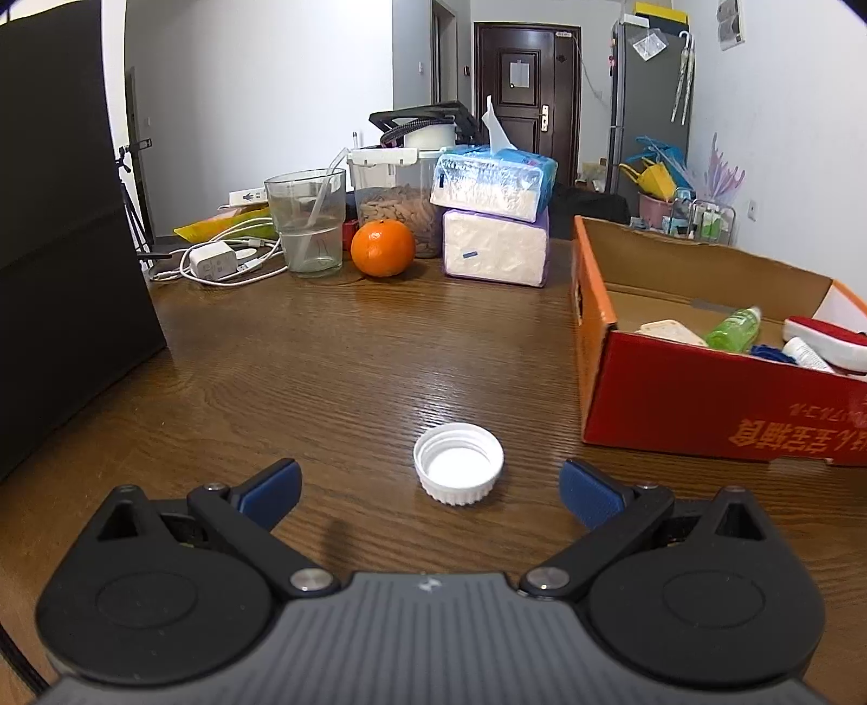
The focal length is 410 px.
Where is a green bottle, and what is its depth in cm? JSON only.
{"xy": [735, 328], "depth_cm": 25.0}
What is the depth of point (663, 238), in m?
0.333
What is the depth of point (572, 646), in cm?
4.3
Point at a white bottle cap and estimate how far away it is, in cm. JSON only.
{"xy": [458, 470], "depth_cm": 18.5}
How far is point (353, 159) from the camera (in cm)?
40.2
